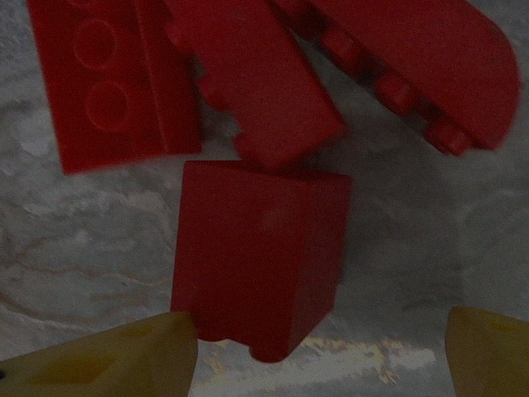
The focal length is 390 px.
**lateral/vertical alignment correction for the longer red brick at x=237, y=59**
left 0.018 m, up 0.059 m

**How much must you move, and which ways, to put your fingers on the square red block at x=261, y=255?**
left 0.013 m, up 0.021 m, forward 0.000 m

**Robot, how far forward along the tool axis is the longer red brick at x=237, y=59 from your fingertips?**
0.017 m

